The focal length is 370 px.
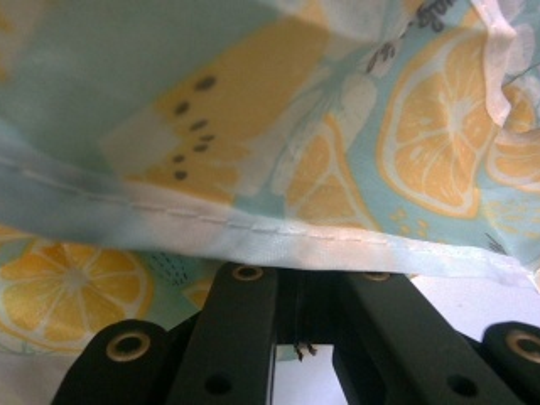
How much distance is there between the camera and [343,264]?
78mm

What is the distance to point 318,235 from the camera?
0.078m

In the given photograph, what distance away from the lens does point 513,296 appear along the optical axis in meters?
0.150

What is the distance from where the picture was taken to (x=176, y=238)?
2.75 inches

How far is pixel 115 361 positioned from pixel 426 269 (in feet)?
0.221

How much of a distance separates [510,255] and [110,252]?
0.129 m

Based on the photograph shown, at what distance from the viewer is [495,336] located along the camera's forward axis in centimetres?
6.0

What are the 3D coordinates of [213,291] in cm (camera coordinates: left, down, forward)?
(1.1, 1.7, 7.0)

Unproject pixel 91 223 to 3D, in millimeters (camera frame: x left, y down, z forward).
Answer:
(32, 4, 64)

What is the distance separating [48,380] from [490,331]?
0.133 metres

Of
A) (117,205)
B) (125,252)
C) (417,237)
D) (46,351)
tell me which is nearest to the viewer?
(117,205)

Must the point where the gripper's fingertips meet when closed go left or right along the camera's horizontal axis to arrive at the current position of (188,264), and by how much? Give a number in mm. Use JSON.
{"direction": "left", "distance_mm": 32}

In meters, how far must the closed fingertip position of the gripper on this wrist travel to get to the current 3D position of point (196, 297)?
0.043

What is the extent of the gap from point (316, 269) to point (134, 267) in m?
0.082

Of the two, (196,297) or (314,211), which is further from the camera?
(196,297)

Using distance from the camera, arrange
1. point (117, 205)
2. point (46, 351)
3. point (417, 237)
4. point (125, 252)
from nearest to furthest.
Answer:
point (117, 205), point (417, 237), point (46, 351), point (125, 252)

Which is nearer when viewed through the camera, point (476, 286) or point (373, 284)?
point (373, 284)

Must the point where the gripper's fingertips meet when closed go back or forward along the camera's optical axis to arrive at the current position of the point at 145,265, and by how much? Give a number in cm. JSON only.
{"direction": "forward", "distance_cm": 2.0}

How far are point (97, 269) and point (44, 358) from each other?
0.035 metres

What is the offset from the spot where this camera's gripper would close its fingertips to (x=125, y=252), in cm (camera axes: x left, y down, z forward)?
(6.0, 1.7, 2.4)

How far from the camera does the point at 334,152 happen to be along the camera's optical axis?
7.7cm

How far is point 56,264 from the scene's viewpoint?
4.61 inches

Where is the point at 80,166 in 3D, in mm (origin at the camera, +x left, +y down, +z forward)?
(31, -6, 59)

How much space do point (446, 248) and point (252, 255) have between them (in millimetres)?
49

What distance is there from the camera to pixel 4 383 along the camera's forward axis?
0.382 ft

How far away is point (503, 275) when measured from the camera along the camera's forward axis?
104mm

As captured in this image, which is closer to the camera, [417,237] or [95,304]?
[417,237]
